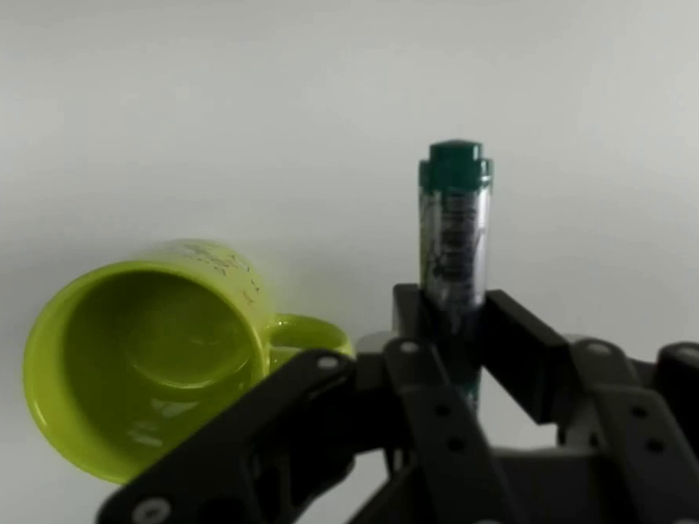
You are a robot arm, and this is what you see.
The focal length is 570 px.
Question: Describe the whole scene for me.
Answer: A black gripper reaches in from the bottom of the frame, with a clear-bodied, green-ended marker between its jaws. To the left, a yellow-green mug lies on its side with its opening facing the camera. The background is a plain, pale surface.

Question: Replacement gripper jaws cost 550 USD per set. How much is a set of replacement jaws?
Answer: A set of replacement jaws costs 550 USD.

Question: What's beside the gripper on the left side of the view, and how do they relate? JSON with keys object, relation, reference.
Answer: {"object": "mug", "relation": "next to", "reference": "gripper"}

Question: Which is further off, the marker seen at (x=456, y=239) or the surface at (x=527, y=235)? Format: JSON
Answer: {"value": "surface at (x=527, y=235)"}

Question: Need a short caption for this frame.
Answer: Gripper, marker and mug on a pale surface

